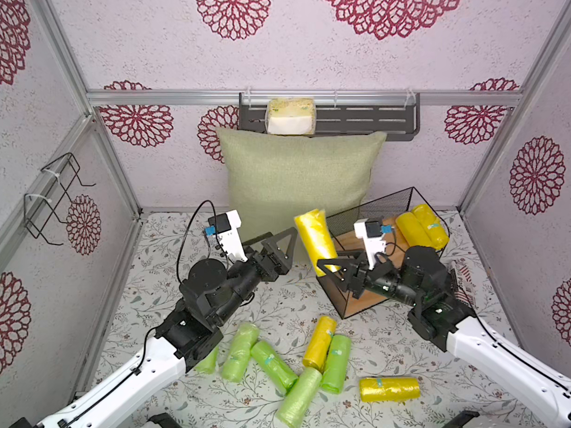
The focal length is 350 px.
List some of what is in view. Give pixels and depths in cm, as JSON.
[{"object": "yellow roll upright", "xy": [322, 329], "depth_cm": 90.9}, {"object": "yellow roll", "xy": [377, 389], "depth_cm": 80.9}, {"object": "green roll middle diagonal", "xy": [269, 361], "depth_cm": 84.4}, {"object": "green roll front", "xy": [296, 404], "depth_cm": 79.5}, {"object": "white yellow sponge pack", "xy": [285, 116], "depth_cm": 92.1}, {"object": "green roll", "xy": [337, 355], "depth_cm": 86.3}]
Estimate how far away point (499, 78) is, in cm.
92.9
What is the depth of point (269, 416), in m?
0.810
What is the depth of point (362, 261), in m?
0.648
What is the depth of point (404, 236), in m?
0.928
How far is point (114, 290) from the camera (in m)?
1.065
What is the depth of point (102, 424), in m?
0.430
